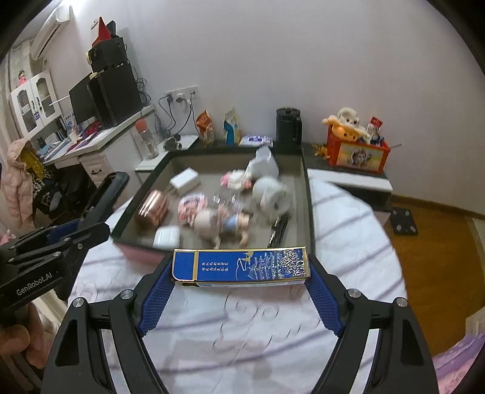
I'm wondering whether the blue box is less wide than 1 centimetre. Write 1 for yes and 0 for no.
0
